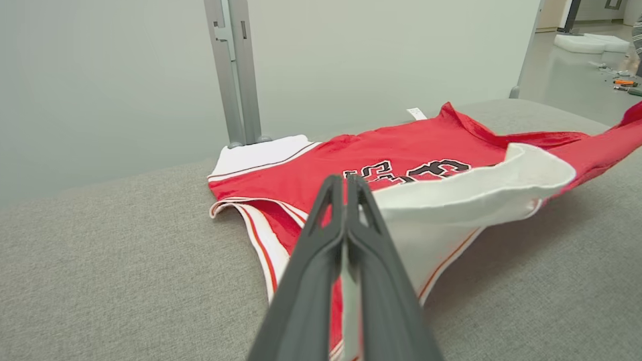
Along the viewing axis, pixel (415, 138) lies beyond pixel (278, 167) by 0.069 meters.
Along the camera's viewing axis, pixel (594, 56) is 2.591 meters out.
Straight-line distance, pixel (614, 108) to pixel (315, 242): 2.260 meters.
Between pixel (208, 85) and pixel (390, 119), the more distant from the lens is pixel (390, 119).
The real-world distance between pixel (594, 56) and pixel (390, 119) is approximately 2.819 meters.
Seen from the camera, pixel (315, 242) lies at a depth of 0.078 meters.
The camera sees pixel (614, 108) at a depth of 1.642 meters.
